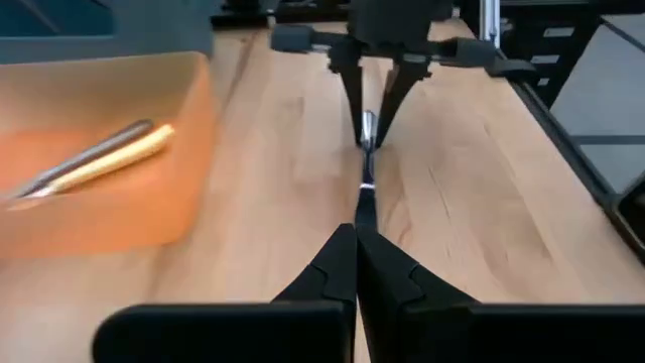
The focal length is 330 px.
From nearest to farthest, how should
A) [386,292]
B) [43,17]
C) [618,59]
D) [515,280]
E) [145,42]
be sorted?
[386,292] < [515,280] < [145,42] < [43,17] < [618,59]

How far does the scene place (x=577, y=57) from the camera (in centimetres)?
55.5

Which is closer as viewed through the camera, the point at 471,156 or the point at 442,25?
the point at 471,156

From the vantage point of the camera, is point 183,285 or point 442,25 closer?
point 183,285

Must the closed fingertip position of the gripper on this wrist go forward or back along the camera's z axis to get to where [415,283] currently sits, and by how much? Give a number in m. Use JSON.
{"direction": "back", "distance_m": 0.045}

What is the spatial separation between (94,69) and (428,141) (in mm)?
339

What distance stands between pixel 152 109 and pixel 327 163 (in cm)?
19.9

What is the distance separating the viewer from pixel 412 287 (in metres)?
0.064

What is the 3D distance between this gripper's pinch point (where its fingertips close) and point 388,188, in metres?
0.183

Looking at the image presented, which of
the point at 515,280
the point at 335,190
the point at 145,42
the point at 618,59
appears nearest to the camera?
the point at 515,280

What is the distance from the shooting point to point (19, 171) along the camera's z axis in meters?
0.308

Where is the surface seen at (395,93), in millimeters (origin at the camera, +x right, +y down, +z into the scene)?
(61, -79, 284)

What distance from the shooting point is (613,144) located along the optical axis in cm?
160.7

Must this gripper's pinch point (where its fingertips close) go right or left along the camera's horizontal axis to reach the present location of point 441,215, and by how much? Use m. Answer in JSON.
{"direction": "right", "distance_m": 0.084}

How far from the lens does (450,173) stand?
0.973 feet

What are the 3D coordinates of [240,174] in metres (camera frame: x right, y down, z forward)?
(-0.078, -0.009, 0.300)

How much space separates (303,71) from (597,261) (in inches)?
14.46

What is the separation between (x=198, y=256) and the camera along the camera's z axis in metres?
0.241

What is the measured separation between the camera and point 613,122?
173.9cm

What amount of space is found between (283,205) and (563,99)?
2.234m

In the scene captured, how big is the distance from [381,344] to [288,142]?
276mm

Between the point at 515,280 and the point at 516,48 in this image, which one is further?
the point at 516,48

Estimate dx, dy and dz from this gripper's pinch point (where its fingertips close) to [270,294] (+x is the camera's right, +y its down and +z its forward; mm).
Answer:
(-47, 55, 110)

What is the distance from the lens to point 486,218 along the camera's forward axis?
261mm

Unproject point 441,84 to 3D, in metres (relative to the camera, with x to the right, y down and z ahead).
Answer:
(0.146, -0.125, 0.408)

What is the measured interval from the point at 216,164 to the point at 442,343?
0.296 m

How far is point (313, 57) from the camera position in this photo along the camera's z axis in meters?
0.465
